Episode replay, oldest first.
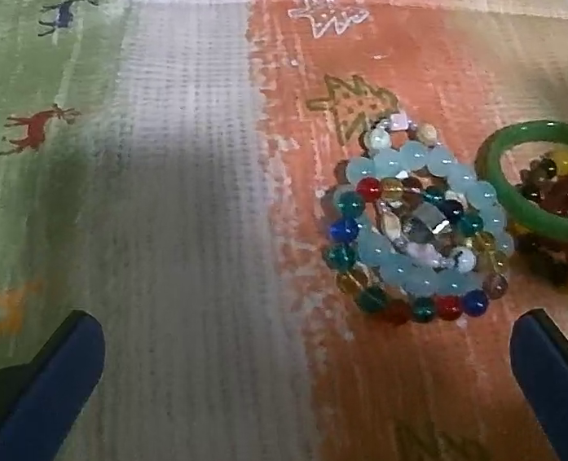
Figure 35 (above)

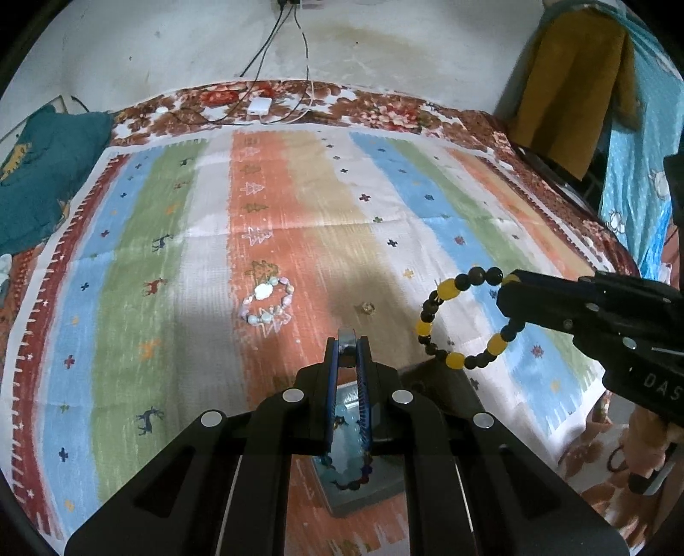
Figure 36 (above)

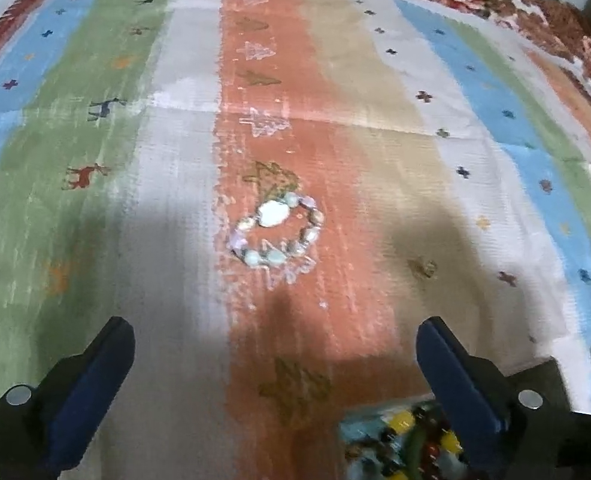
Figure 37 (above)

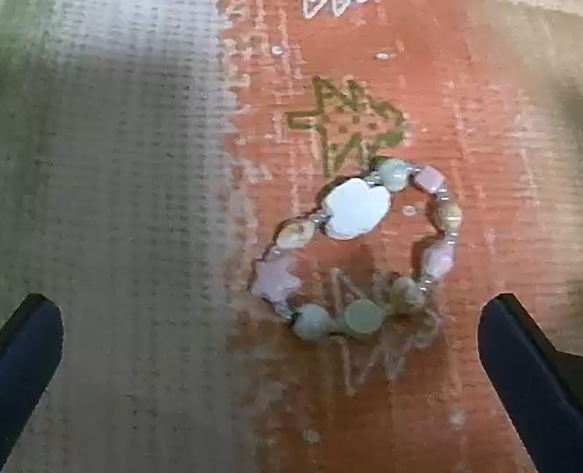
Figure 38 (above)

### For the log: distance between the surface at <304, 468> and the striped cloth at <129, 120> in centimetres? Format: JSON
{"estimate_cm": 11.8}

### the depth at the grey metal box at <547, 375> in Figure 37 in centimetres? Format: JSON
{"estimate_cm": 16.3}

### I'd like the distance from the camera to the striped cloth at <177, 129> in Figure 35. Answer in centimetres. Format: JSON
{"estimate_cm": 20.3}

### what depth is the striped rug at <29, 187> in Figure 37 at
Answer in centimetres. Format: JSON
{"estimate_cm": 22.0}

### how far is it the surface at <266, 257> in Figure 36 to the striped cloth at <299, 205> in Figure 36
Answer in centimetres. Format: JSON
{"estimate_cm": 12.6}

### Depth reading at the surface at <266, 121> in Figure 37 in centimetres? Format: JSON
{"estimate_cm": 30.9}

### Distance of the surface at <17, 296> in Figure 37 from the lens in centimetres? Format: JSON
{"estimate_cm": 17.8}

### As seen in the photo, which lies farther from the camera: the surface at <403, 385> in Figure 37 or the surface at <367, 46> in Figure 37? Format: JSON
{"estimate": "surface at <367, 46> in Figure 37"}

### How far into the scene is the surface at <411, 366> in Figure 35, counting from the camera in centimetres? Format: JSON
{"estimate_cm": 16.4}

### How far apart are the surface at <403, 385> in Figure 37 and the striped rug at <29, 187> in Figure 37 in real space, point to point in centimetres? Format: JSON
{"estimate_cm": 29.5}

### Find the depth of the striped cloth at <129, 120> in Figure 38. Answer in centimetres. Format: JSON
{"estimate_cm": 16.5}

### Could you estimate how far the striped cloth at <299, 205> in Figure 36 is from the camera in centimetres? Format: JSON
{"estimate_cm": 40.5}

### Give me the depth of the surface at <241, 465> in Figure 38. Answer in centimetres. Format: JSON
{"estimate_cm": 13.5}

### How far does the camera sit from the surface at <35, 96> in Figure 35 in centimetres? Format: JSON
{"estimate_cm": 20.7}

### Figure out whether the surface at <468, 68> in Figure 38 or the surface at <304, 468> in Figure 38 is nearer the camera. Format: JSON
{"estimate": "surface at <304, 468> in Figure 38"}

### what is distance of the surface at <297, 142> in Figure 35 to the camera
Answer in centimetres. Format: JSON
{"estimate_cm": 20.3}

